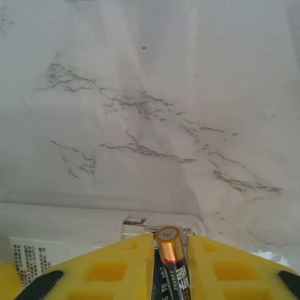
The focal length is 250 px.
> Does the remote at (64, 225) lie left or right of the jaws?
Hmm, left.
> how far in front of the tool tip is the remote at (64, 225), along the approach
0.021 m forward.
